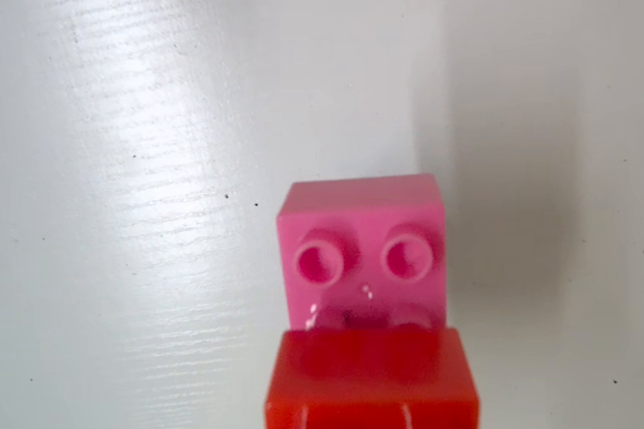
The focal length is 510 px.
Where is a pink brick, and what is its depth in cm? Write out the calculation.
Location: (360, 232)
Edges: (281, 253), (445, 250)
Size in the image = sqrt((445 - 281)^2 + (253 - 250)^2) = 164 px
Real size: about 2.8 cm
Distance from the camera = focal length * real size / size in the image = 510 * 2.8 / 164 = 8.7 cm
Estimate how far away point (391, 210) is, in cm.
8.4
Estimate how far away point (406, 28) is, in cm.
17.2
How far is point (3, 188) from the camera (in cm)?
18.9
